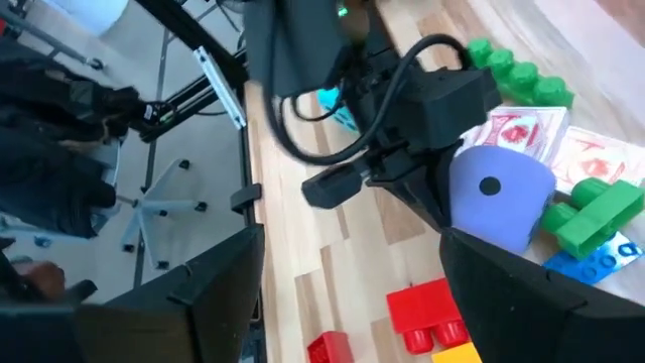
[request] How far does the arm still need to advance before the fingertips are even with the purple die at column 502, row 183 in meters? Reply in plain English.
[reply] Around 0.157 metres forward.
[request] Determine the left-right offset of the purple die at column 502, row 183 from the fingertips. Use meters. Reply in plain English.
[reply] Maybe 0.137 metres right.
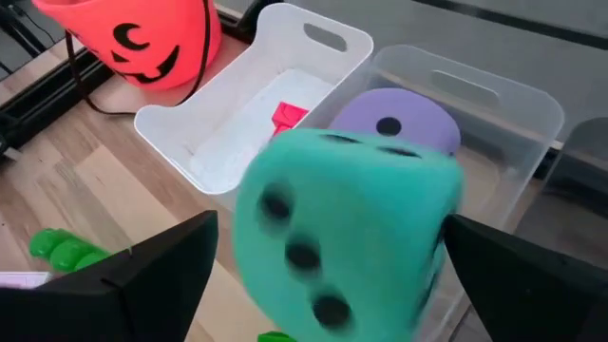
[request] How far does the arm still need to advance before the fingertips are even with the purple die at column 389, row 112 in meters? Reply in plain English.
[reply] Around 0.123 metres forward.
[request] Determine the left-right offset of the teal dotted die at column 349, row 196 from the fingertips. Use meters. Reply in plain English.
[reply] Maybe 0.003 metres right.
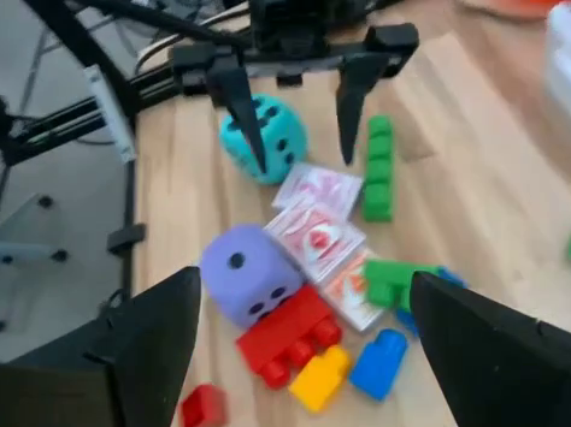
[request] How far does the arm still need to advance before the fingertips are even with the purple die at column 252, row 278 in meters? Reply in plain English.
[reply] Around 0.223 metres forward.
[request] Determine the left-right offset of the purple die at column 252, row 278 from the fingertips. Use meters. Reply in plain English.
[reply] Maybe 0.028 metres left.
